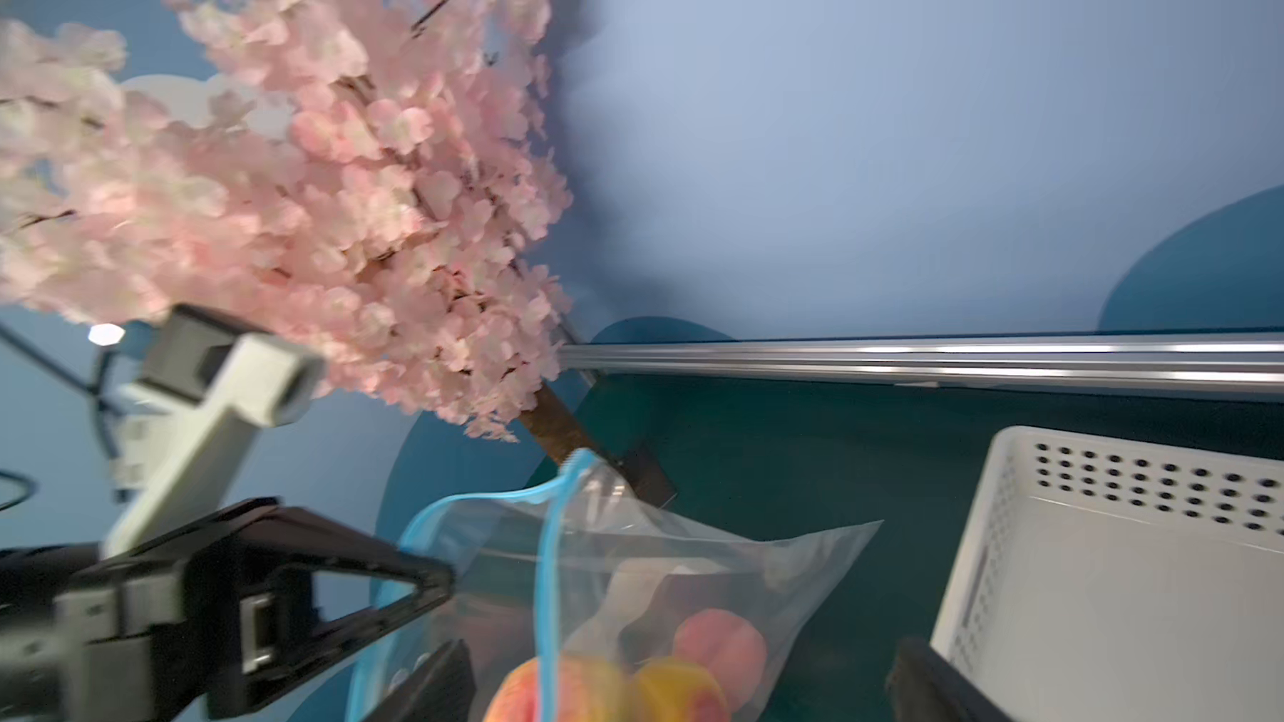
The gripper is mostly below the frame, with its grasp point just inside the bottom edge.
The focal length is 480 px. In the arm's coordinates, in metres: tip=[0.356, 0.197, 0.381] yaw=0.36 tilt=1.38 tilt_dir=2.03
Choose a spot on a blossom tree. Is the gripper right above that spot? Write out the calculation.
Blossom tree: at (353, 233)
Going straight down, the gripper lands: below the image
Error right in the image ≈ -0.248 m
Error up in the image ≈ 0.334 m
Image right, in the arm's axes = (cos(yaw), sin(yaw)) = (cos(0.36), sin(0.36)) = (0.936, 0.352)
Image up, in the arm's axes = (-sin(yaw), cos(yaw)) = (-0.352, 0.936)
Move = error right × image right + error up × image up = -0.248 × (0.936, 0.352) + 0.334 × (-0.352, 0.936) = (-0.350, 0.225) m
New position = tip + move = (0.356, 0.197) + (-0.350, 0.225) = (0.006, 0.422) m
Distance to move = √((-0.350)² + 0.225²) = 0.416 m
Lined up (within 0.02 m)? 0.416 ≥ 0.02, so no
